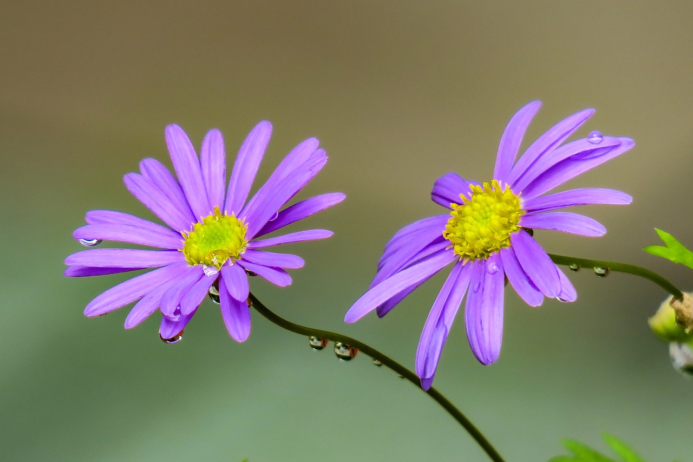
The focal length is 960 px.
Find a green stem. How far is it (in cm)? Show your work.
Position in the image: (619, 268)
Edges: (550, 253), (682, 293)
Size in the image = √((682 − 550)² + (293 − 253)²) = 138 px
Physical size ≈ 1.2 cm
Depth = focal length × physical size ÷ size in the image = 960 × 1.2 ÷ 138 = 8.3 cm
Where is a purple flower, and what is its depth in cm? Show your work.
Position in the image: (494, 236)
Edges: (351, 321), (598, 132)
Size in the image = √((598 − 351)² + (321 − 132)²) = 311 px
Physical size ≈ 2.8 cm
Depth = focal length × physical size ÷ size in the image = 960 × 2.8 ÷ 311 = 8.6 cm
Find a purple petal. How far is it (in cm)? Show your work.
Position in the image: (440, 323)
Edges: (421, 386), (462, 263)
Size in the image = √((462 − 421)² + (386 − 263)²) = 130 px
Physical size ≈ 1.1 cm
Depth = focal length × physical size ÷ size in the image = 960 × 1.1 ÷ 130 = 8.1 cm
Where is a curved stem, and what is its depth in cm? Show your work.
Position in the image: (385, 362)
Edges: (250, 293), (502, 457)
Size in the image = √((502 − 250)² + (457 − 293)²) = 301 px
Physical size ≈ 2.6 cm
Depth = focal length × physical size ÷ size in the image = 960 × 2.6 ÷ 301 = 8.3 cm
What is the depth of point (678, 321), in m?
0.092
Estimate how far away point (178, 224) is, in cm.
9.9
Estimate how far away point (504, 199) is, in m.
0.091
